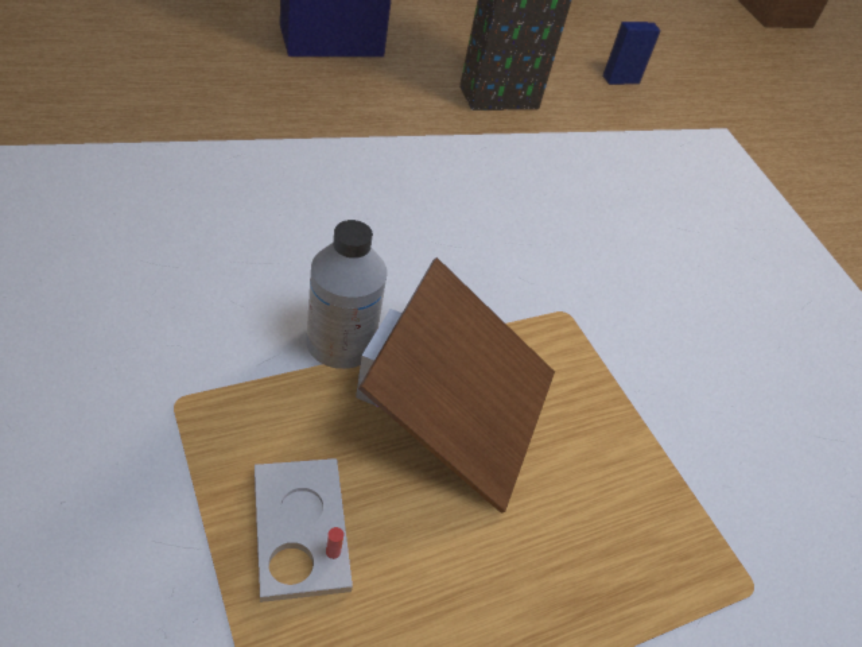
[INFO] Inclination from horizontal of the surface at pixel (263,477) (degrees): 1
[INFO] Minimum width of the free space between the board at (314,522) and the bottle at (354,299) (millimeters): 96
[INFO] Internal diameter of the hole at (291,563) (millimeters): 31
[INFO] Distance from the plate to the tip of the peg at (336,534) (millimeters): 27
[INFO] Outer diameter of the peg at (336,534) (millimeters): 11
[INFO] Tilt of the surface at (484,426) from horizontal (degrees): 32
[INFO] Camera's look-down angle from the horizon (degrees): 47
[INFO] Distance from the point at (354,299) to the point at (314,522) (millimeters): 172
